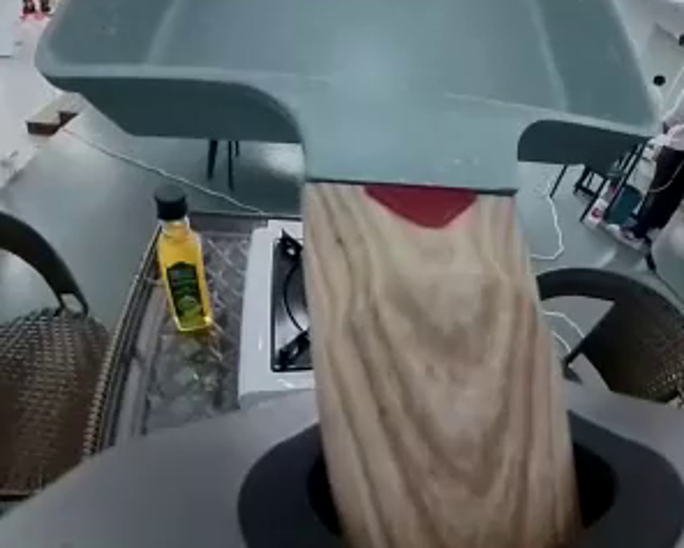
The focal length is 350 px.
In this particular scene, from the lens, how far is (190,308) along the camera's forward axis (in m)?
0.473

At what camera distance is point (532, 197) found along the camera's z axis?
227.4 cm

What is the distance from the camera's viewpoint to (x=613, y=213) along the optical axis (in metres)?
2.128

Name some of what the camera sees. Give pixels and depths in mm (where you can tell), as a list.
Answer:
- stove (287, 299): 467 mm
- yellow oil bottle (179, 267): 418 mm
- wooden handle (430, 384)

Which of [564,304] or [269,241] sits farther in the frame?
[564,304]

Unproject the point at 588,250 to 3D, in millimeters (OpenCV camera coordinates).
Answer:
(1557, -88, 1886)

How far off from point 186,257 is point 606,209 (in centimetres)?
270.8

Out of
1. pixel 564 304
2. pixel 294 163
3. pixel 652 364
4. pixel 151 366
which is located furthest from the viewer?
pixel 294 163

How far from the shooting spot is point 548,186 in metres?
2.459

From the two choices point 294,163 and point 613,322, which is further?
point 294,163

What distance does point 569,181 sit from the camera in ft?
8.450

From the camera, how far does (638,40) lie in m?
3.404

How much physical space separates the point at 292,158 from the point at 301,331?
1.883 metres

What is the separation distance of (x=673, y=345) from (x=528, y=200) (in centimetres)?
189.2

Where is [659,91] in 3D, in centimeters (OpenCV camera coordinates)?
(555.7, -310.1, 393.7)

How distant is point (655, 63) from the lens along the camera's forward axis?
11.862ft

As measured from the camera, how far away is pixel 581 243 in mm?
1926

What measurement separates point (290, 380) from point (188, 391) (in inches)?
6.09
